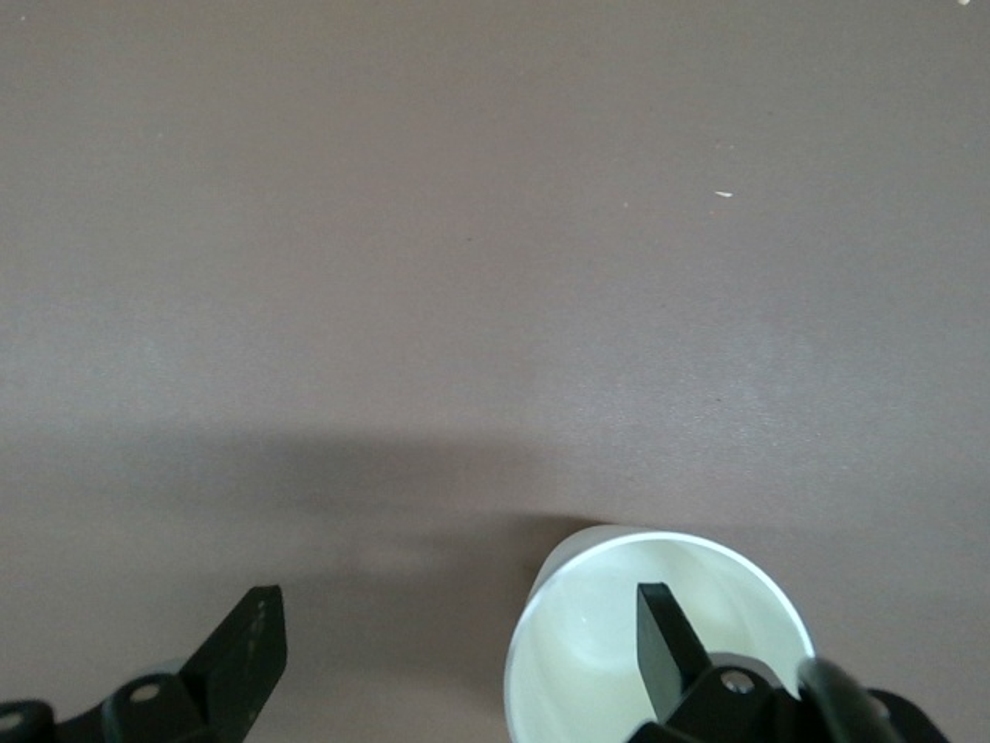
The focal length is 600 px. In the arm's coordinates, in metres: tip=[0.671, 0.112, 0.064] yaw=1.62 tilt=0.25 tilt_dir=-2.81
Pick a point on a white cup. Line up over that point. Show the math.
White cup: at (576, 689)
Where the gripper would land: (481, 550)
Error right in the image: about 0.034 m
Error up in the image: about -0.044 m
Image right, in the arm's axes = (cos(yaw), sin(yaw)) = (cos(1.62), sin(1.62)) = (-0.049, 0.999)
Image up, in the arm's axes = (-sin(yaw), cos(yaw)) = (-0.999, -0.049)
Move = error right * image right + error up * image up = 0.034 * (-0.049, 0.999) + (-0.044) * (-0.999, -0.049) = (0.042, 0.036) m
Target = tip + move = (0.671, 0.112) + (0.042, 0.036) = (0.713, 0.148) m
Distance to move = sqrt(0.042^2 + 0.036^2) = 0.055 m
Lined up before moving (within 0.02 m)? 0.055 >= 0.02, so no
